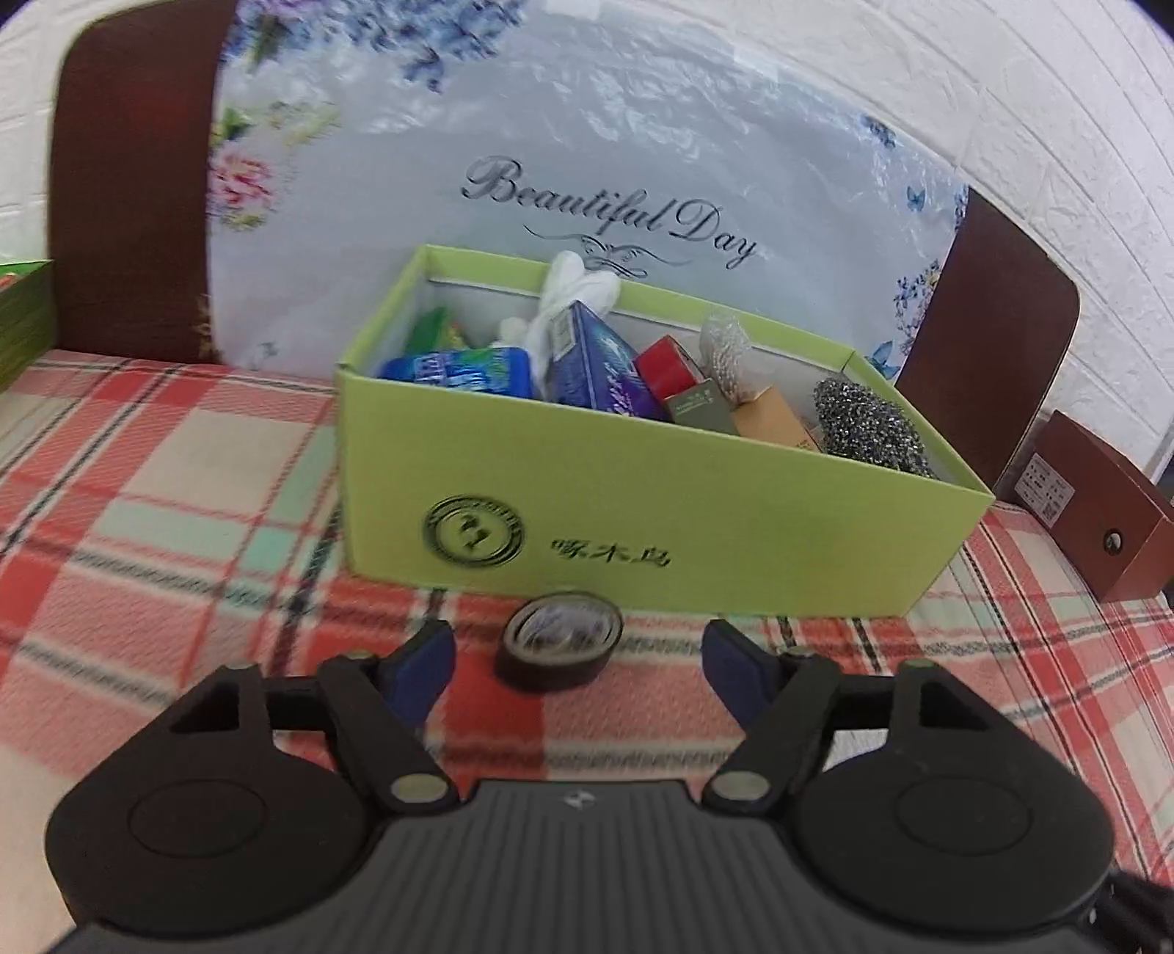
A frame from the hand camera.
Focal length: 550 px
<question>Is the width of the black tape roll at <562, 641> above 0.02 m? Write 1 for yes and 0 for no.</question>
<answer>1</answer>
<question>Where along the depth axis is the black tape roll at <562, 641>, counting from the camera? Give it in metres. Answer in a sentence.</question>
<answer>From where the picture was taken, the black tape roll at <562, 641> is about 0.177 m away.</answer>
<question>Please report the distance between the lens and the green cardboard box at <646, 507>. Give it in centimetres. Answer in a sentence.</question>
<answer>Looking through the camera, the green cardboard box at <646, 507> is about 18.3 cm away.</answer>
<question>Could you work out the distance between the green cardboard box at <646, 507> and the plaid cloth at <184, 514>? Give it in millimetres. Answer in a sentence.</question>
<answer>The distance of the green cardboard box at <646, 507> from the plaid cloth at <184, 514> is about 194 mm.</answer>
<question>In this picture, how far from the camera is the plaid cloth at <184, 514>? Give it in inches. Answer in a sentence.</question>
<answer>The distance from the camera to the plaid cloth at <184, 514> is 7.5 in.</answer>
